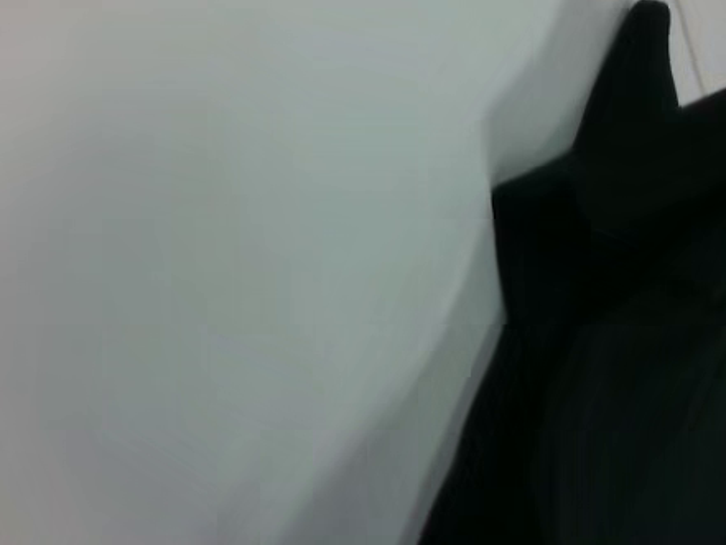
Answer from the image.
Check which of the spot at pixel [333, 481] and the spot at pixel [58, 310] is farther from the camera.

spot at pixel [333, 481]

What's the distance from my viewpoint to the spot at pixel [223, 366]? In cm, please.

17.1

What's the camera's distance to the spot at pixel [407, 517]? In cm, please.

21.6

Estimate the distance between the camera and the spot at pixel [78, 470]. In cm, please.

14.5

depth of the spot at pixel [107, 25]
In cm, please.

15.5

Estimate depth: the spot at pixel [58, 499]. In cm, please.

14.2

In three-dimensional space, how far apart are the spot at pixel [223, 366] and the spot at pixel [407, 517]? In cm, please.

6.7

